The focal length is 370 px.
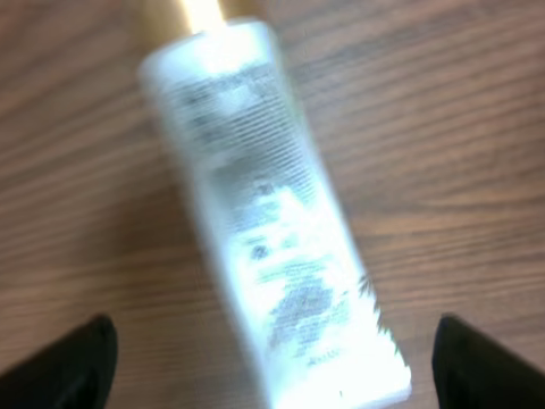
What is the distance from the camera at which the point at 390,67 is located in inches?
6.74

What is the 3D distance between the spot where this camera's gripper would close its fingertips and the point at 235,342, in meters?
0.103

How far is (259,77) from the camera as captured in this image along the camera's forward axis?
0.129m

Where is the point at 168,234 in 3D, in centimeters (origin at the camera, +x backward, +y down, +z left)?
(-17.9, 1.5, 5.1)

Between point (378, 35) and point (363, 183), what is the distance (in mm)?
68

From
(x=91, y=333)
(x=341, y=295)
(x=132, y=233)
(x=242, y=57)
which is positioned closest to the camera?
(x=91, y=333)

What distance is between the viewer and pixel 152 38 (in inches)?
6.49

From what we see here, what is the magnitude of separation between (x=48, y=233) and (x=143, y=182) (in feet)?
0.176

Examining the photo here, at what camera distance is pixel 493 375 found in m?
0.065

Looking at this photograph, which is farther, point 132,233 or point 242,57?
point 132,233

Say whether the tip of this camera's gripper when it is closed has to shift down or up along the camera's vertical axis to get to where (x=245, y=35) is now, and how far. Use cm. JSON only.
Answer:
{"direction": "up", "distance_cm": 9.2}

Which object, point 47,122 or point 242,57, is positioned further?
point 47,122

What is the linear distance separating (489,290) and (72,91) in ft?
0.746

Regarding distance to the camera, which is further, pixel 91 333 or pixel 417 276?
pixel 417 276

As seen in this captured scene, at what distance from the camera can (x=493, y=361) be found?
6.8 cm

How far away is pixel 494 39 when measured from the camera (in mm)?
171

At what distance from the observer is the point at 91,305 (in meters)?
0.183

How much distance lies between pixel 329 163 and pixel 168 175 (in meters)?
0.077

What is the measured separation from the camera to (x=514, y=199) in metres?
0.184

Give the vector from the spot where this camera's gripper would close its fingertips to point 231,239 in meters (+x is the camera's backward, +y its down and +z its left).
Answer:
(-0.054, -0.020, 0.015)

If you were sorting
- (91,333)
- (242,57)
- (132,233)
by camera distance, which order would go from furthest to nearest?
(132,233) > (242,57) > (91,333)

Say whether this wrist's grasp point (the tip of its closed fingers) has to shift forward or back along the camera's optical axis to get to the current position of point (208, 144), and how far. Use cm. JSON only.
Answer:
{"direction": "forward", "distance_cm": 3.8}

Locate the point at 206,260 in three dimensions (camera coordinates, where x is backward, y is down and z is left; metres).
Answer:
(-0.182, 0.028, 0.033)

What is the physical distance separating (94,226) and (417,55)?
17.3 centimetres

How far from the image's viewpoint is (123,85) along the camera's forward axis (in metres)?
0.167

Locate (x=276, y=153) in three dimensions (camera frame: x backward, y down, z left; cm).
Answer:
(-13.6, -1.9, -0.1)
